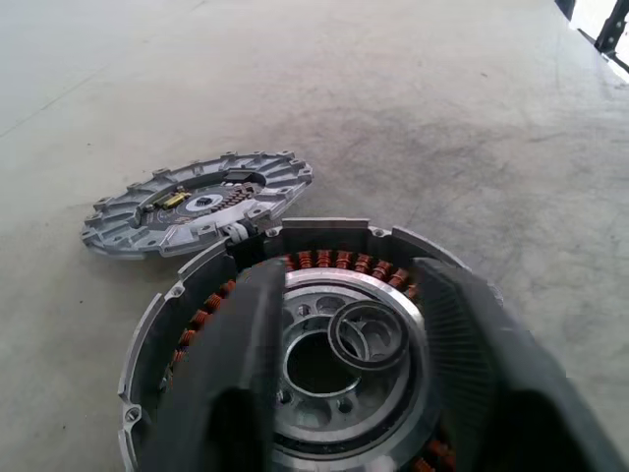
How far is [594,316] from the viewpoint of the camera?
0.408ft

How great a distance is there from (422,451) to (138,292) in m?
0.106

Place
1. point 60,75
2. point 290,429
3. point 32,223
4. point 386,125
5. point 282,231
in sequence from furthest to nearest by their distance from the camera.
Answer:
point 60,75 > point 386,125 > point 32,223 > point 282,231 > point 290,429

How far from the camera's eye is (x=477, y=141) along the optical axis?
0.206m

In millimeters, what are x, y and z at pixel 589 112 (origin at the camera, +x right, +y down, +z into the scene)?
(162, -75, 225)

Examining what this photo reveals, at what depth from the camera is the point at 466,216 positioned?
0.534ft

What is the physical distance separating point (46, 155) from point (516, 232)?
23.5cm

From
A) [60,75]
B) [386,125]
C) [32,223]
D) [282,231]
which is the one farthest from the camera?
[60,75]

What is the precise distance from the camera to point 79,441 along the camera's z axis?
10.2 cm

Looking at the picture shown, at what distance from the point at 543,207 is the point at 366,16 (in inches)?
12.15

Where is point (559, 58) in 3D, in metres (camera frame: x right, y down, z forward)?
(0.184, -0.135, 0.286)

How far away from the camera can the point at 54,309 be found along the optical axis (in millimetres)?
134

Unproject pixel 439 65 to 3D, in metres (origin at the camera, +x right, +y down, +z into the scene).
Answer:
(0.094, -0.129, 0.286)

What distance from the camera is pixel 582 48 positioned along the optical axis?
29.9 cm

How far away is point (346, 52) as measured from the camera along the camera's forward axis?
0.310m

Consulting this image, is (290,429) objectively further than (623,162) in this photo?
No

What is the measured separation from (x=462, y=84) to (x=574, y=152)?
0.095 meters

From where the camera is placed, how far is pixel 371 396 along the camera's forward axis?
97 mm

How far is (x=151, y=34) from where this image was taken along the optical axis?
36.1 centimetres

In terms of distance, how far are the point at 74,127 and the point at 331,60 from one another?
186 mm

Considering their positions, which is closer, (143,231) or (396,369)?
(396,369)

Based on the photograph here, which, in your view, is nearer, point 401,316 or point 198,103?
point 401,316
